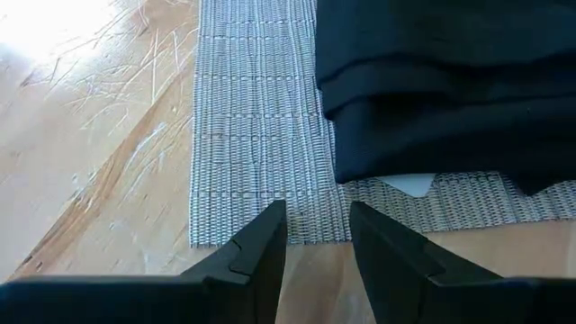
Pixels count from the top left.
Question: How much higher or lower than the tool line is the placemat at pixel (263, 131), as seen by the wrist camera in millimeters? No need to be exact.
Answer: 26 up

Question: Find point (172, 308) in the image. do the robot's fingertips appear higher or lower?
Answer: higher

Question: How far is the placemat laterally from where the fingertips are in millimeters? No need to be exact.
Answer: 22 left

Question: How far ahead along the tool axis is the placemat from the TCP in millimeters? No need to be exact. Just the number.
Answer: 25

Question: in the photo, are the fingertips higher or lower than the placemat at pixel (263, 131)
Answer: lower

